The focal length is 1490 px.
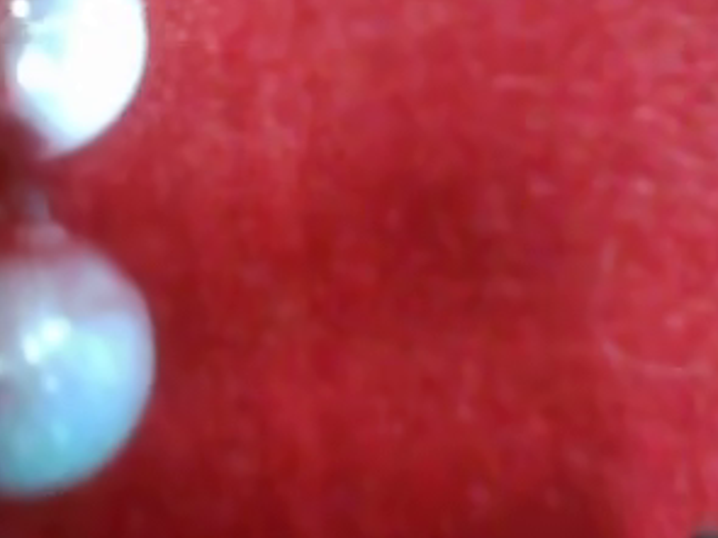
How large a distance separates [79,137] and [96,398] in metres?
0.020

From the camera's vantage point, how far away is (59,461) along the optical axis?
9.2 cm

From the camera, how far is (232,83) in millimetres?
117

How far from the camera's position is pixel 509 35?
4.67 inches

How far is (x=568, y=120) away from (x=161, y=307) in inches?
1.40

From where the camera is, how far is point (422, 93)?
0.390ft

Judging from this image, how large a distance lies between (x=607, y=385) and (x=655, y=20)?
30 millimetres

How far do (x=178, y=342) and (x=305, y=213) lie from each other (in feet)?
0.049

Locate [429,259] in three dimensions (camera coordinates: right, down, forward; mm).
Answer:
(6, -1, 123)

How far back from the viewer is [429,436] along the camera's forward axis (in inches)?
4.99

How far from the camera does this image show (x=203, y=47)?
0.380 feet

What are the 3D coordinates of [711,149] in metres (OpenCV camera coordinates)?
(0.028, -0.009, 0.123)

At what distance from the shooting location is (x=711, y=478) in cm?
13.0

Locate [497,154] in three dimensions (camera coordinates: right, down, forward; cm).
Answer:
(1.1, -0.9, 12.1)

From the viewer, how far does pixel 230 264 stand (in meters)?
0.121

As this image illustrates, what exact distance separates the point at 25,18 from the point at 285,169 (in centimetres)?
2.9

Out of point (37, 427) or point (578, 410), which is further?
point (578, 410)

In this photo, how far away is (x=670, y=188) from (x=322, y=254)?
1.11 inches

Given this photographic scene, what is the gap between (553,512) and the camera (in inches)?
5.12

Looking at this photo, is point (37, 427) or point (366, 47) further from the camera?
point (366, 47)

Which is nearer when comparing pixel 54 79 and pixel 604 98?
pixel 54 79
